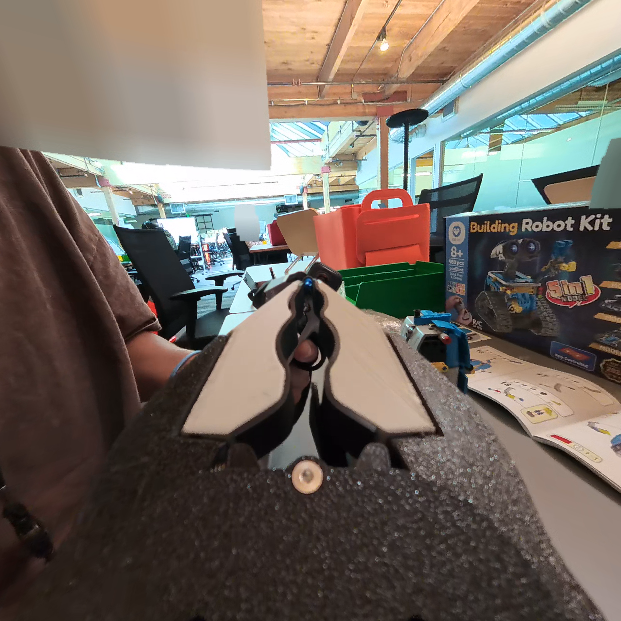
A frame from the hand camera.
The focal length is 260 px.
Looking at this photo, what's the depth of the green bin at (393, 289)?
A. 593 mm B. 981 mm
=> A
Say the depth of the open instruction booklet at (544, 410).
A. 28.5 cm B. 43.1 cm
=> A
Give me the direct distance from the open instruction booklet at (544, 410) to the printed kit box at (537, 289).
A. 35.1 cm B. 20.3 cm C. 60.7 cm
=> B
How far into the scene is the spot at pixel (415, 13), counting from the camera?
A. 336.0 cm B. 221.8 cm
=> A
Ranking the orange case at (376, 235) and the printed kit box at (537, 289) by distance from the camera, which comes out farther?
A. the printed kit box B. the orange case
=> B
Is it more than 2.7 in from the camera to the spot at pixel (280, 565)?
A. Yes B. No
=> B
